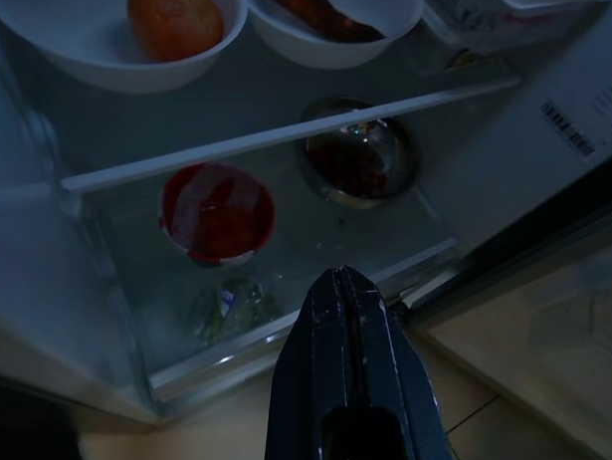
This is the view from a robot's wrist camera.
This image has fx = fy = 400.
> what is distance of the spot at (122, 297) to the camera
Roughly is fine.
approximately 17 in
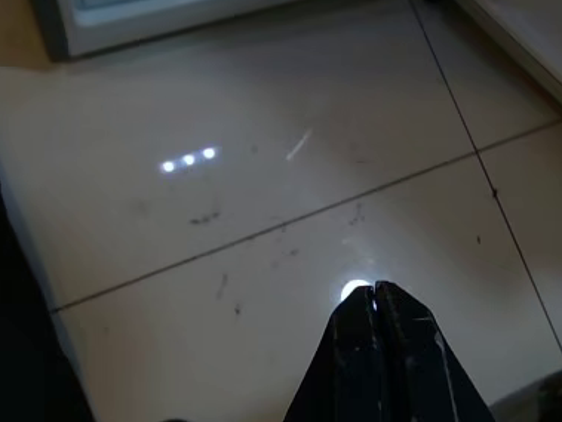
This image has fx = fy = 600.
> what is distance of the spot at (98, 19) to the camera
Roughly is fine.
approximately 23 in
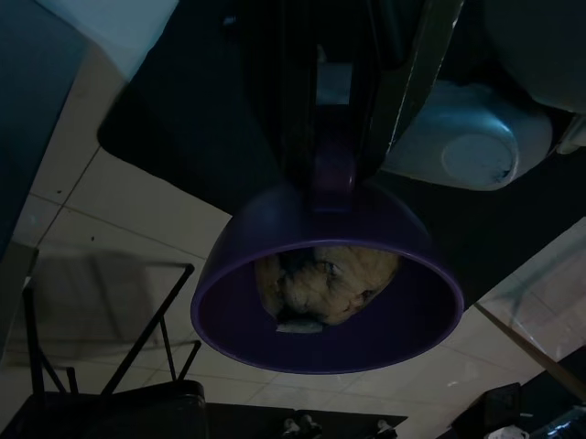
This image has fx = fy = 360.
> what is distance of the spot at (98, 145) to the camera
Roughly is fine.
approximately 30 in
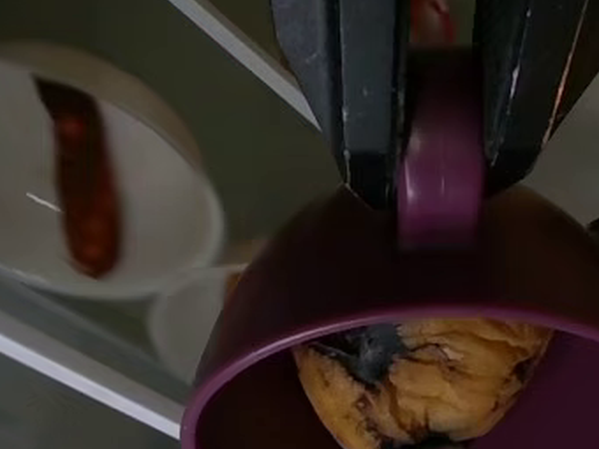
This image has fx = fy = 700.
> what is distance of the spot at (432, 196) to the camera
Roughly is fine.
approximately 3 in
